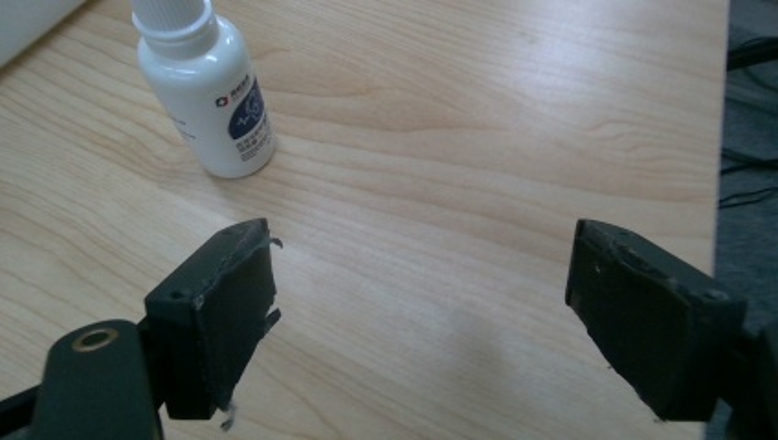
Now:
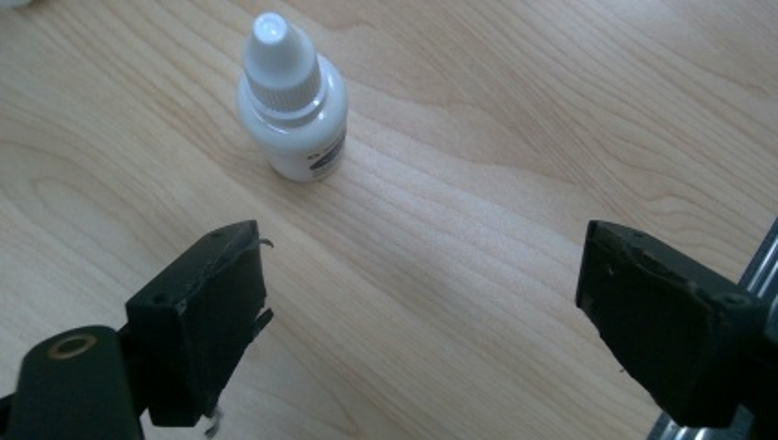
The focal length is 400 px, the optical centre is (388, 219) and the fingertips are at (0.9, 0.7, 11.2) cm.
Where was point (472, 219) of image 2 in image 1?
[421, 179]
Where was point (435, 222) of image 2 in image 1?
[384, 190]
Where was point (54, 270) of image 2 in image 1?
out of view
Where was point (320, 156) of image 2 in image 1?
[231, 106]
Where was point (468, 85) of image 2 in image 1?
[383, 74]
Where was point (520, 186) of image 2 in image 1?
[457, 141]
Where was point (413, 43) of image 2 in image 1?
[326, 55]
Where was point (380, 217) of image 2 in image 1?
[324, 195]
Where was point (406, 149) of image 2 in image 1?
[336, 133]
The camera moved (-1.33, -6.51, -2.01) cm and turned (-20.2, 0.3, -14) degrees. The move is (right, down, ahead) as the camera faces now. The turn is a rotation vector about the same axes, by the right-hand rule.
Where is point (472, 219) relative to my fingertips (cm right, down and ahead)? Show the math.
In image 1: (421, 179)
Lens distortion: small
With the camera's turn undone = (421, 179) rotated by (20.2, -0.3, 14) degrees = (450, 37)
Shift in y = 37 - 219 = -182 px
Pixels from centre = 37 - 219 = -182 px
Depth = (focal length · move down - pixels from centre · move ahead) / shift = (400 · (-6.51) - (-182) · (-2.01)) / (-182) = (-2604 - 365.82) / (-182) = -2969.82 / (-182) = 16.3 cm
Right of the camera = (x - centre x) · depth / focal length = (472 - 388) · 16.3 / 400 = 3.4 cm
Down from the camera = (y - centre y) · depth / focal length = (219 - 219) · 16.3 / 400 = 0.0 cm
From the fingertips = (right, down, depth) - fingertips = (3.4, 0.0, 16.3) - (0.9, 0.7, 11.2) = (2.5, -0.7, 5.1) cm
Between the fingers? no
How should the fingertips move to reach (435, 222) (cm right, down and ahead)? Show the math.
In image 1: (384, 190)
Lens distortion: small
With the camera's turn undone = (384, 190) rotated by (20.2, -0.3, 14) degrees = (408, 39)
Shift in y = 39 - 222 = -183 px
Pixels from centre = 39 - 219 = -180 px
Depth = (focal length · move down - pixels from centre · move ahead) / shift = (400 · (-6.51) - (-180) · (-2.01)) / (-183) = (-2604 - 361.8) / (-183) = -2965.8 / (-183) = 16.2 cm
Right of the camera = (x - centre x) · depth / focal length = (435 - 388) · 16.2 / 400 = 1.9 cm
Down from the camera = (y - centre y) · depth / focal length = (222 - 219) · 16.2 / 400 = 0.1 cm
From the fingertips = (right, down, depth) - fingertips = (1.9, 0.1, 16.2) - (0.9, 0.7, 11.2) = (1.0, -0.6, 5.0) cm
Between the fingers? no
